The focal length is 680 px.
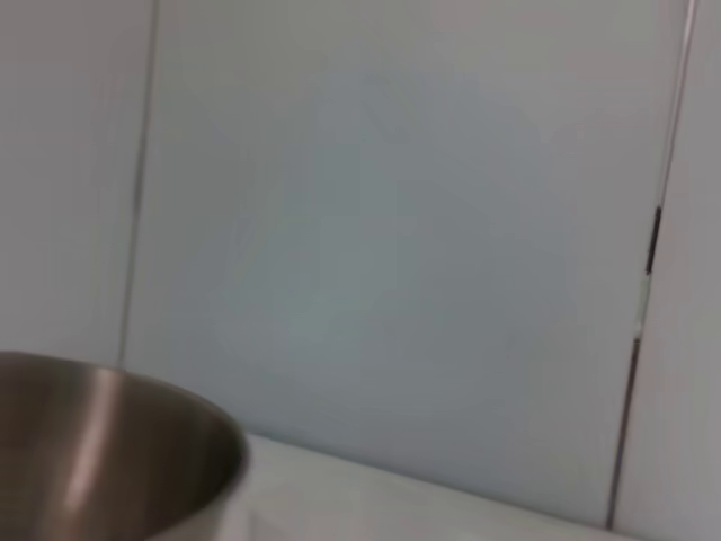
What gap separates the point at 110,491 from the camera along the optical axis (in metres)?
0.299

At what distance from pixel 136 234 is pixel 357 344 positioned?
0.721 ft

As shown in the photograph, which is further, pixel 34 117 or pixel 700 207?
pixel 34 117

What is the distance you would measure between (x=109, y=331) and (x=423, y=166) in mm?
317

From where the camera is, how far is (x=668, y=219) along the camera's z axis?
0.452 m

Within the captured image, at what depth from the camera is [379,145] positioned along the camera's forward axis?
511 millimetres

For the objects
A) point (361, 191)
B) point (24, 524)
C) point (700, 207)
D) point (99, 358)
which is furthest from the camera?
point (99, 358)

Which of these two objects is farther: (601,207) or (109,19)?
(109,19)

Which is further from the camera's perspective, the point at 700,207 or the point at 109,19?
the point at 109,19

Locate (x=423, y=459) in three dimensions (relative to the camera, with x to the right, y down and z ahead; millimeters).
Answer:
(42, 142, 518)

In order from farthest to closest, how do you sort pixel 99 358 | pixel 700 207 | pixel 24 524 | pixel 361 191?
pixel 99 358 > pixel 361 191 > pixel 700 207 > pixel 24 524

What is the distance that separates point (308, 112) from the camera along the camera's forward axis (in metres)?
0.528

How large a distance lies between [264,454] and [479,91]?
312 millimetres

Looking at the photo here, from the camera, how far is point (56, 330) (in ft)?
2.062

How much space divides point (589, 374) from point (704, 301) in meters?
0.088

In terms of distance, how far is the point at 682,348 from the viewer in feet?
1.495

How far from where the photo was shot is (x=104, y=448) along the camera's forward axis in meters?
0.305

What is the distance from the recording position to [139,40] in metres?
0.579

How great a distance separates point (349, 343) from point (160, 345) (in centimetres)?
17.5

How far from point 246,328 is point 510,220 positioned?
0.756 feet

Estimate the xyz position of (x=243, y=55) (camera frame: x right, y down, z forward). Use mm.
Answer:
(-99, -172, 545)

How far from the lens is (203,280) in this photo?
1.872 ft

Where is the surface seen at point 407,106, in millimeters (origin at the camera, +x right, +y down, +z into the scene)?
(29, -122, 502)
